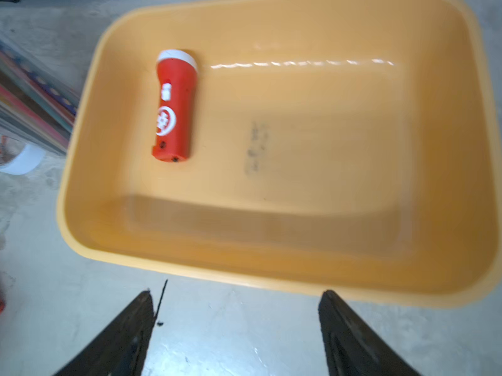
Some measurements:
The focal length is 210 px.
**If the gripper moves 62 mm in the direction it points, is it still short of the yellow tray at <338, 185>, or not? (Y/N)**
Y

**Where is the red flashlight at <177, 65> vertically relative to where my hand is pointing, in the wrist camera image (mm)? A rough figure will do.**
95 up

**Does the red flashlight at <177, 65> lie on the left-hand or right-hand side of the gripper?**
left

